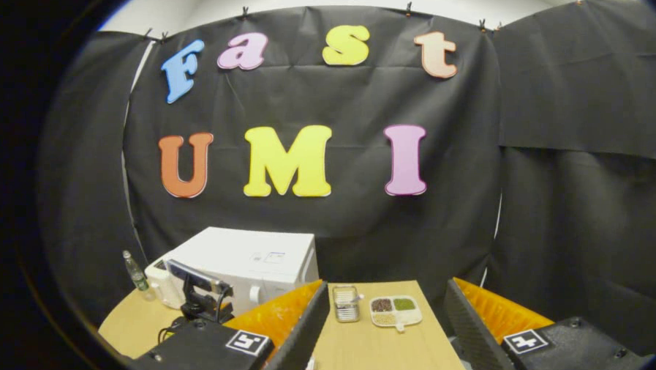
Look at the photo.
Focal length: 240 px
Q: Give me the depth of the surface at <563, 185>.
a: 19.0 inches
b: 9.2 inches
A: a
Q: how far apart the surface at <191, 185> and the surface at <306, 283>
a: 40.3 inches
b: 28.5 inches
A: b
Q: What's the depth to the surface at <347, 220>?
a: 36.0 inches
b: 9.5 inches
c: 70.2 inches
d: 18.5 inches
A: a
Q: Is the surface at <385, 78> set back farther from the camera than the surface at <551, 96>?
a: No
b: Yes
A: b
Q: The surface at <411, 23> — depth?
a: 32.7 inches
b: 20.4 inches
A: a
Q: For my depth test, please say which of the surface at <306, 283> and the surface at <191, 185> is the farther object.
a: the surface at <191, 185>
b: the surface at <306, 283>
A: a
